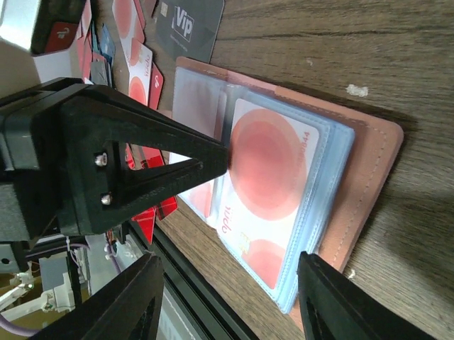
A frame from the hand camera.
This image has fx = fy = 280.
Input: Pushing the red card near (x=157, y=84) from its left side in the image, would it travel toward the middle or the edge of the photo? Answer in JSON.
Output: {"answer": "the middle"}
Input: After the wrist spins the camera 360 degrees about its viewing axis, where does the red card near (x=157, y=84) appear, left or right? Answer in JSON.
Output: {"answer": "left"}
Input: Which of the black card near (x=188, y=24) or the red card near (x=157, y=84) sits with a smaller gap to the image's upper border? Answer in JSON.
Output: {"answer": "the black card"}
